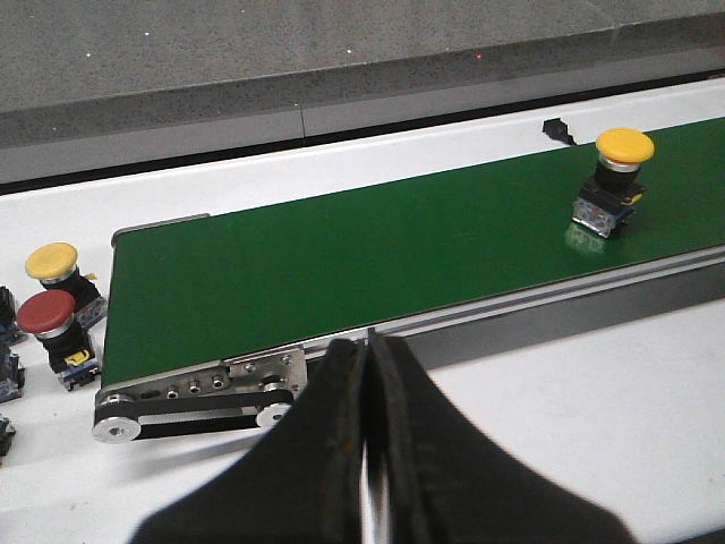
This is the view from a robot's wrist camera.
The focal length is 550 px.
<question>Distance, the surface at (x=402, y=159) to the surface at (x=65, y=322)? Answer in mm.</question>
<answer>381 millimeters</answer>
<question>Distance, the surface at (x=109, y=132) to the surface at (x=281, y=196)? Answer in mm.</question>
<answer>195 millimeters</answer>
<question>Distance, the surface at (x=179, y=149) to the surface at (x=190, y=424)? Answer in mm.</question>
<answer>355 millimeters</answer>
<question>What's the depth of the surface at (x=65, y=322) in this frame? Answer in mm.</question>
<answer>393 millimeters</answer>
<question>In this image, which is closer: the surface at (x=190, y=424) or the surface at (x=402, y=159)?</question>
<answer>The surface at (x=190, y=424)</answer>
